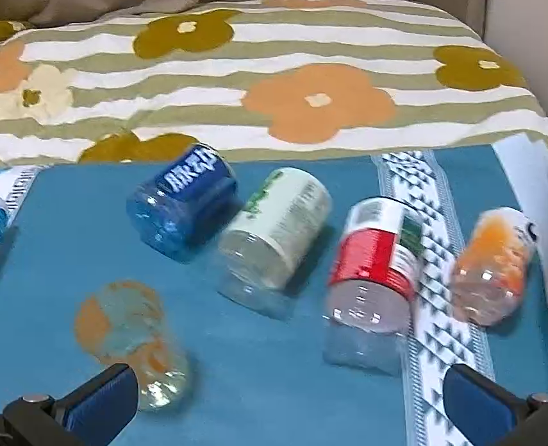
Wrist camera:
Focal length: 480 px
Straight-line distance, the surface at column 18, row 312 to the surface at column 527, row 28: 50.1 in.
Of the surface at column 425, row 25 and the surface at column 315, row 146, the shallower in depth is the surface at column 315, row 146.
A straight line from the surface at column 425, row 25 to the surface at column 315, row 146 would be 24.1 in long.
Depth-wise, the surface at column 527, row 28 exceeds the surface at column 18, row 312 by 27.0 in.
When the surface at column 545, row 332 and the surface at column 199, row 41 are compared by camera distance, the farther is the surface at column 199, row 41.
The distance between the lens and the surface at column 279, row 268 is 13.8 in.
